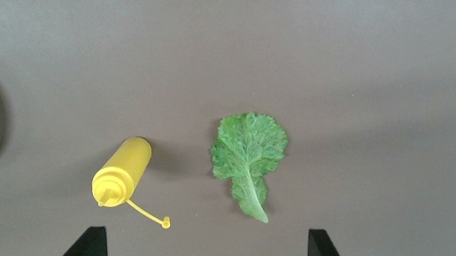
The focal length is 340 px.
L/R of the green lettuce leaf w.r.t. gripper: Right
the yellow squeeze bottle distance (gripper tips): 9.8 inches
